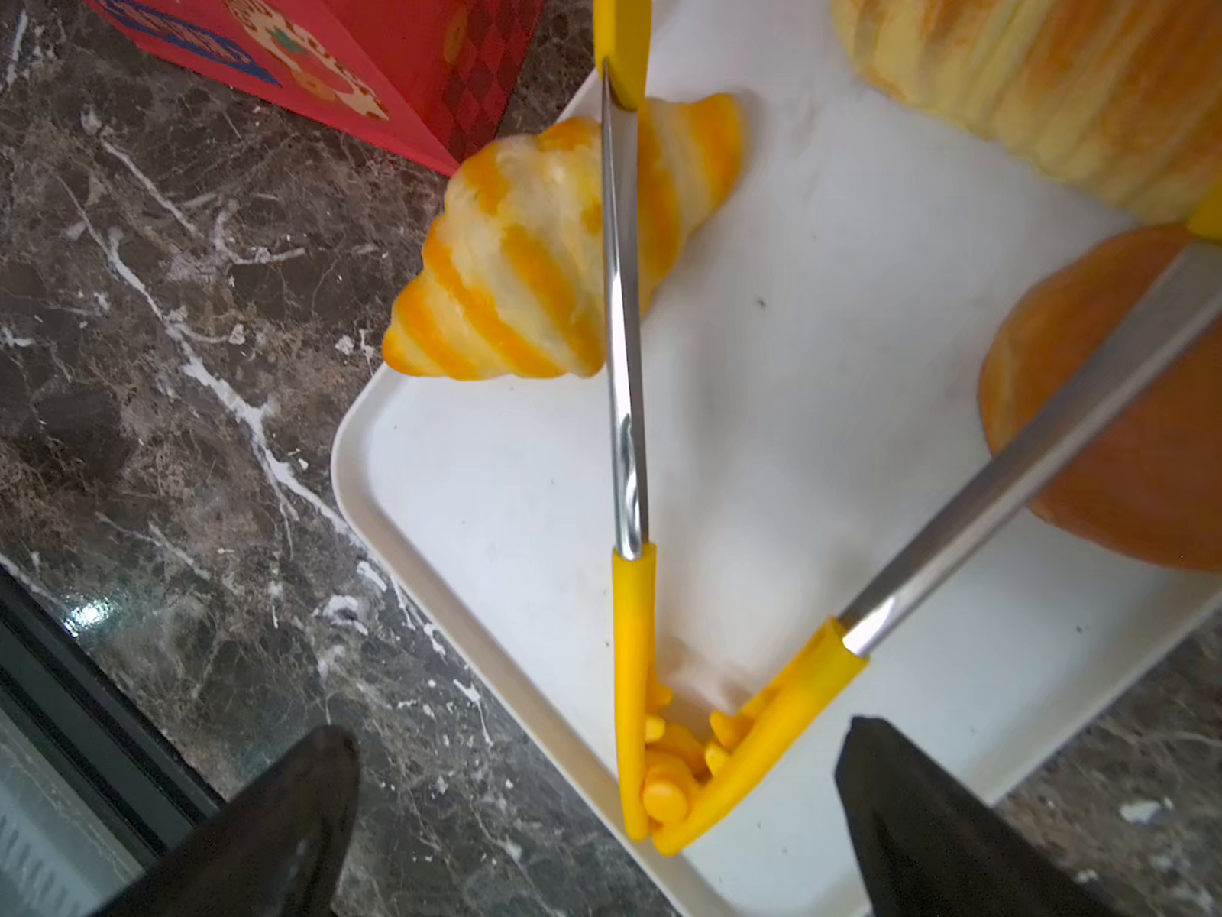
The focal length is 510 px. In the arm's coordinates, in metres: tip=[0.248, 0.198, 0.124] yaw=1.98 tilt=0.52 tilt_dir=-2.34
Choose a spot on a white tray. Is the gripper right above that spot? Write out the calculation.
White tray: pixel (838, 297)
Going straight down, the gripper lands at: (652, 624)
Error right in the image: about 0.066 m
Error up in the image: about 0.109 m
Image right, in the arm's axes = (cos(yaw), sin(yaw)) = (cos(1.98), sin(1.98)) = (-0.398, 0.917)
Image up, in the arm's axes = (-sin(yaw), cos(yaw)) = (-0.917, -0.398)
Move = error right * image right + error up * image up = 0.066 * (-0.398, 0.917) + 0.109 * (-0.917, -0.398) = (-0.126, 0.017) m
Goal = tip + move = (0.248, 0.198) + (-0.126, 0.017) = (0.122, 0.215) m
Distance to move = sqrt((-0.126)^2 + 0.017^2) = 0.127 m
Lined up (within 0.02 m)? 0.127 >= 0.02, so no
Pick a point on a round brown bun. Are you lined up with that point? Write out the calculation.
Round brown bun: pixel (1205, 482)
Going straight down, the gripper lands at: (652, 624)
Error right in the image: about 0.151 m
Error up in the image: about 0.047 m
Image right, in the arm's axes = (cos(yaw), sin(yaw)) = (cos(1.98), sin(1.98)) = (-0.398, 0.917)
Image up, in the arm's axes = (-sin(yaw), cos(yaw)) = (-0.917, -0.398)
Move = error right * image right + error up * image up = 0.151 * (-0.398, 0.917) + 0.047 * (-0.917, -0.398) = (-0.103, 0.120) m
Goal = tip + move = (0.248, 0.198) + (-0.103, 0.120) = (0.145, 0.318) m
Distance to move = sqrt((-0.103)^2 + 0.120^2) = 0.158 m
Lined up (within 0.02 m)? 0.158 >= 0.02, so no
